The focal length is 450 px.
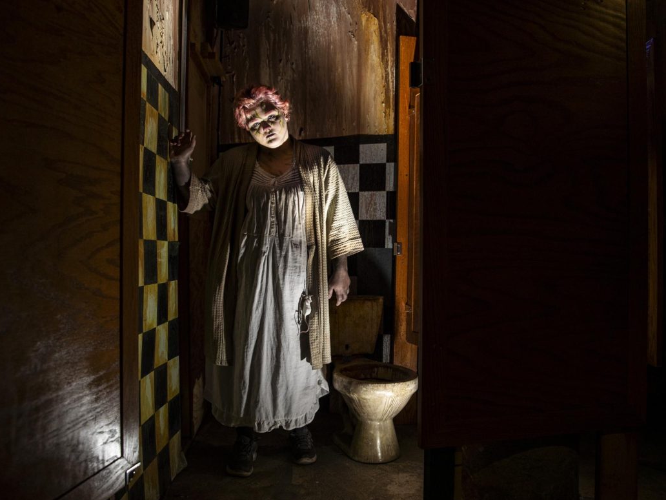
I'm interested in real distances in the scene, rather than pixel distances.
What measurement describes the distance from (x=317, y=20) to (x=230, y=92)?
0.71m

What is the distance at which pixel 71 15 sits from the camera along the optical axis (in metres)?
0.75

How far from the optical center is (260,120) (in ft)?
6.97

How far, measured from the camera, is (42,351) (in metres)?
0.70

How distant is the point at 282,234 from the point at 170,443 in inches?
39.5

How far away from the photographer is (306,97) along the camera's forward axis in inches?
113

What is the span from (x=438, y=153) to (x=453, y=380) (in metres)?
0.52

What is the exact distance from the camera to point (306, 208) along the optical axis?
84.2 inches

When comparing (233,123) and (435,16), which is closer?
(435,16)

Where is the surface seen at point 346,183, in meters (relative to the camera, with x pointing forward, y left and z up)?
(2.86, -0.09, 0.42)

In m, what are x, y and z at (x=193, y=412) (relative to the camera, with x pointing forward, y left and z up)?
(2.35, 0.72, -0.84)

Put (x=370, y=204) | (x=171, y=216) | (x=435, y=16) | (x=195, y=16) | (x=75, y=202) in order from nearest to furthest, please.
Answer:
1. (x=75, y=202)
2. (x=435, y=16)
3. (x=171, y=216)
4. (x=195, y=16)
5. (x=370, y=204)

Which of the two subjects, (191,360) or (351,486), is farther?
(191,360)

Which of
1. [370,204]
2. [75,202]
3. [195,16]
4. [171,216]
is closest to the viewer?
[75,202]

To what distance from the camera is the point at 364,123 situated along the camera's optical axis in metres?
2.84

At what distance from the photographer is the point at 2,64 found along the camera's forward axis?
617 millimetres

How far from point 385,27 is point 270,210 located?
1.57 meters

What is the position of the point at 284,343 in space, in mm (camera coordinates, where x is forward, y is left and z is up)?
(2029, 216, -419)

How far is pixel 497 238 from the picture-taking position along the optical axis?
1063 mm

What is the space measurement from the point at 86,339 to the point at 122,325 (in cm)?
10

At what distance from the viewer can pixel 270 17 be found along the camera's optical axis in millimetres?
2877

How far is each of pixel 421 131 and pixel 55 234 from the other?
759 mm

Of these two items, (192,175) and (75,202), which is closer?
(75,202)
